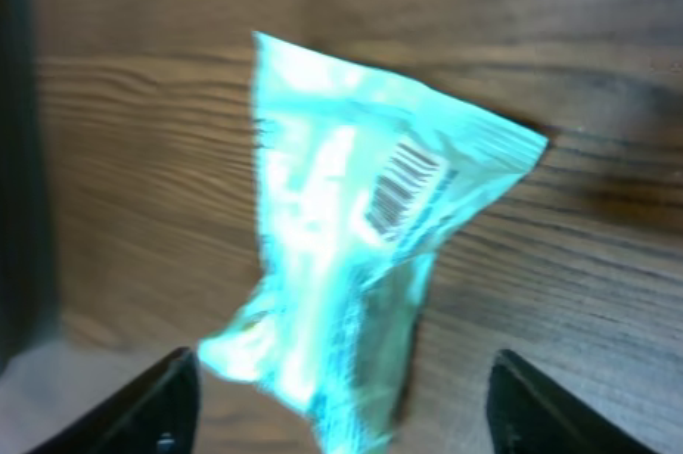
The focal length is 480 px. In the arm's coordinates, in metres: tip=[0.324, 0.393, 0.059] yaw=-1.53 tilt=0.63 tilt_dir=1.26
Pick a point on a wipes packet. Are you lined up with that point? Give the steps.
Wipes packet: at (385, 158)
Going straight down, the gripper lands at: (461, 275)
Offset right in the picture ≈ -0.013 m
Offset up in the picture ≈ 0.038 m
Picture right, in the arm's axes = (cos(yaw), sin(yaw)) = (cos(-1.53), sin(-1.53)) = (0.041, -0.999)
Picture up, in the arm's axes = (-sin(yaw), cos(yaw)) = (0.999, 0.041)
Move = offset right · picture right + offset up · picture up = -0.013 · (0.041, -0.999) + 0.038 · (0.999, 0.041) = (0.037, 0.015) m
New position = tip + move = (0.324, 0.393) + (0.037, 0.015) = (0.361, 0.408) m
Distance to move = √(0.037² + 0.015²) = 0.040 m
Lined up (within 0.02 m)? 0.040 ≥ 0.02, so no
